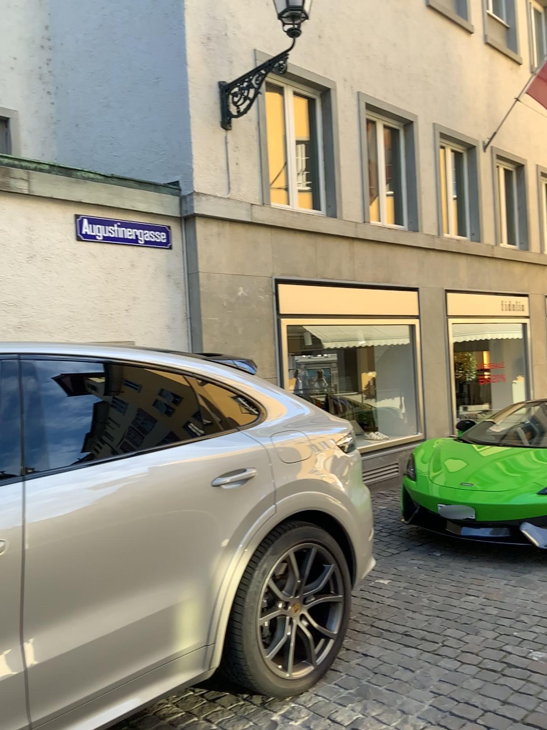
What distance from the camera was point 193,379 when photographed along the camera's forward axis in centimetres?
276

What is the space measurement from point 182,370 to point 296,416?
25.1 inches

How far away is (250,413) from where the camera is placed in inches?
113

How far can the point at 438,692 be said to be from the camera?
8.59ft

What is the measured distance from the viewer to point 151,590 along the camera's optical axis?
2201mm

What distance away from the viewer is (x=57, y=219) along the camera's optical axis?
186 inches

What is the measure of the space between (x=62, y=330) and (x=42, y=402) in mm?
2741

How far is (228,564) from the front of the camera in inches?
96.0

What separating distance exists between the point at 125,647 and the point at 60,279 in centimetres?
328

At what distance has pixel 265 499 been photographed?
8.51 feet

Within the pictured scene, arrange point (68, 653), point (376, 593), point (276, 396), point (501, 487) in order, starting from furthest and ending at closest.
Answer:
1. point (501, 487)
2. point (376, 593)
3. point (276, 396)
4. point (68, 653)

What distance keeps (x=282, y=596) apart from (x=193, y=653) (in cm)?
54

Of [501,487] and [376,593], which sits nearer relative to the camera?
[376,593]

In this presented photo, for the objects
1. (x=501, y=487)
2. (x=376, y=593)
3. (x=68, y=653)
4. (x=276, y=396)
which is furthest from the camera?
(x=501, y=487)

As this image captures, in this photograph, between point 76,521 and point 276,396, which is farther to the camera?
point 276,396

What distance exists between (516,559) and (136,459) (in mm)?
3365

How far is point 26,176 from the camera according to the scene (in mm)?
4559

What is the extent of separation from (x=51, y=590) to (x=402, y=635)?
201 cm

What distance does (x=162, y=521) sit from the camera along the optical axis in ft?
7.39

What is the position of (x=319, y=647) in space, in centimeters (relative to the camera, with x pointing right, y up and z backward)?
(22, -134, -281)

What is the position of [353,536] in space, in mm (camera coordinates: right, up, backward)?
(403, -890, -3027)

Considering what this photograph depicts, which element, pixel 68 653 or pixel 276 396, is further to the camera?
pixel 276 396

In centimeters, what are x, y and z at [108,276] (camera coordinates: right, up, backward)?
(-135, 66, -499)
